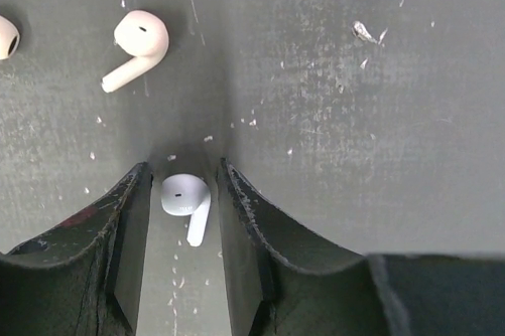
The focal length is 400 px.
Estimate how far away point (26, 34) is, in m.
0.141
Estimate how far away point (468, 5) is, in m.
0.130
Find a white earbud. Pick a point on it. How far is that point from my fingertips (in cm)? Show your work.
Where the fingertips would meet: at (184, 170), depth ≈ 14.9 cm
White earbud: at (184, 191), depth ≈ 14.8 cm
Ahead = object depth - fingertip depth = 14.8 - 14.9 = -0.1 cm
Right of the fingertips ≈ 0.0 cm
Down from the fingertips ≈ 0.8 cm
Straight-line distance = sqrt(ahead^2 + right^2 + down^2) = sqrt((-0.1)^2 + 0.0^2 + 0.8^2) = 0.8 cm
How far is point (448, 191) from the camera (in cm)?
14.9
